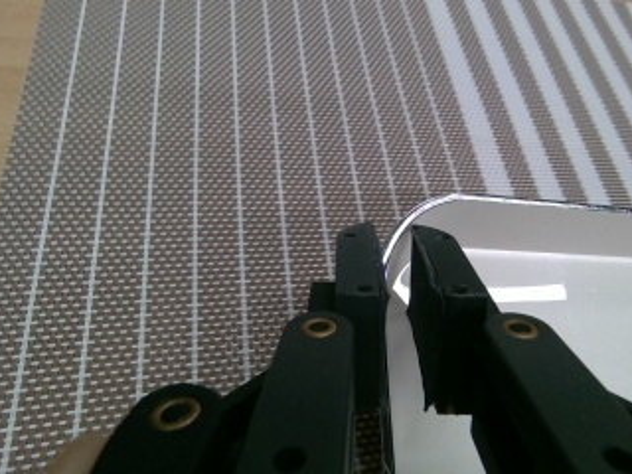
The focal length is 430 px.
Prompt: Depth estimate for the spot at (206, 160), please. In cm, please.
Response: That's 13.6 centimeters.

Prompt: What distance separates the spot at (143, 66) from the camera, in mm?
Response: 147 millimeters, roughly.

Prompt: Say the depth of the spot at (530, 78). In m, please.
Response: 0.184 meters.

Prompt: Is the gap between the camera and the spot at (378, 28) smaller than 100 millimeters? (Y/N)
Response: N

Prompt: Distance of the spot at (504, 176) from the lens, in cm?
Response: Roughly 15.5 centimeters.

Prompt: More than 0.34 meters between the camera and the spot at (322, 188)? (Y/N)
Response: N

